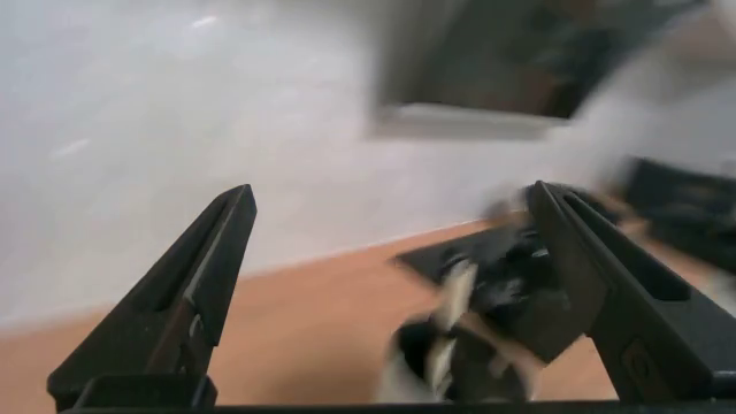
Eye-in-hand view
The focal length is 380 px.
Does pixel (350, 142) lie farther from the camera than pixel (245, 150)? Return a boolean. Answer: true
Let me know the depth of pixel (441, 143). Answer: About 1.042 meters from the camera.
What is the depth value of pixel (717, 184)? Answer: Estimated at 1.519 meters.
How far off is pixel (677, 107) from whoever took this picture? Answer: It's 1.779 meters away.
what is distance of pixel (491, 112) to the camera Answer: It's 0.892 meters away.
depth from camera for pixel (337, 175) Answer: Maybe 0.862 meters.
